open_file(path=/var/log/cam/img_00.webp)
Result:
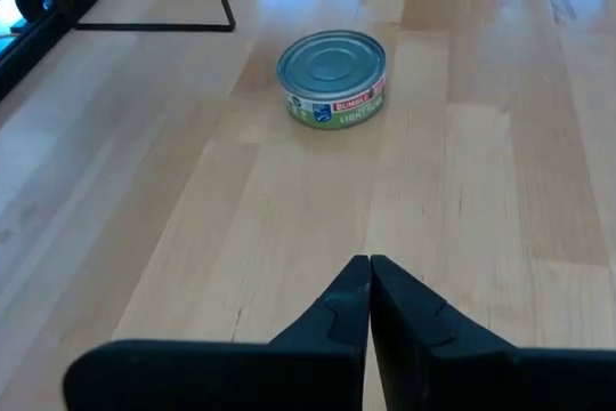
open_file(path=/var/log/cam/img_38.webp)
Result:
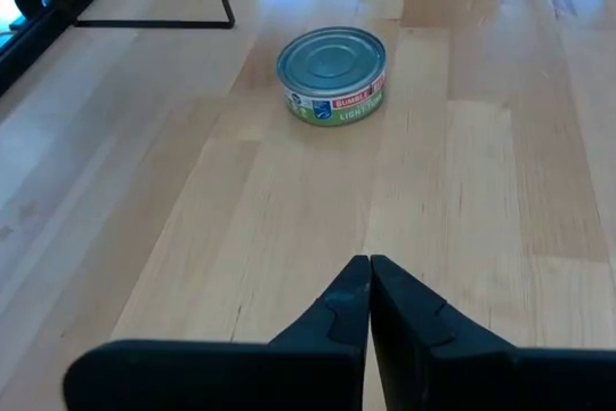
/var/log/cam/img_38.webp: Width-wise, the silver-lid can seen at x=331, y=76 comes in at 0.080 m.
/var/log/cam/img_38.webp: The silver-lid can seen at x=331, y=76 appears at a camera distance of 0.270 m.
